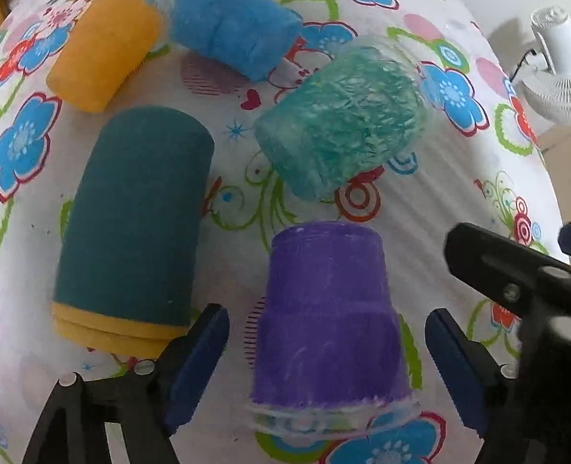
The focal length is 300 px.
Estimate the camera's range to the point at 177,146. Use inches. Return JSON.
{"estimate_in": 4.8}

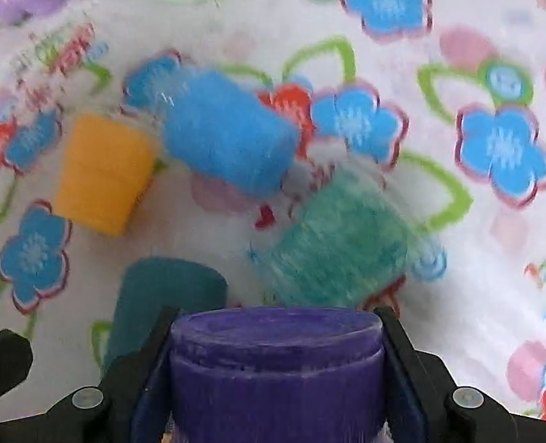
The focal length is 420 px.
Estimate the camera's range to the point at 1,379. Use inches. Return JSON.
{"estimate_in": 4.0}

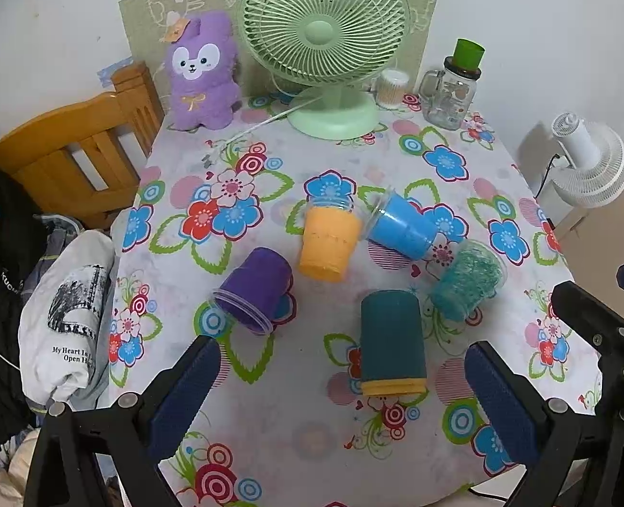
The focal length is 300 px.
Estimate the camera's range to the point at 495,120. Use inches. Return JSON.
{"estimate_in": 25.4}

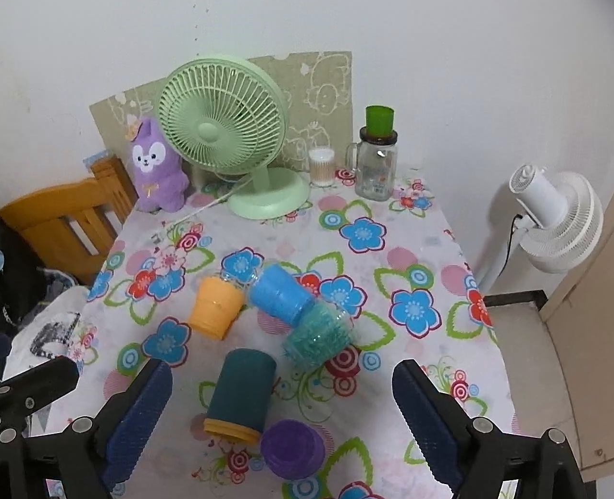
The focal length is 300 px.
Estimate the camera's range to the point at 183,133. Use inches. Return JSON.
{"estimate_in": 16.0}

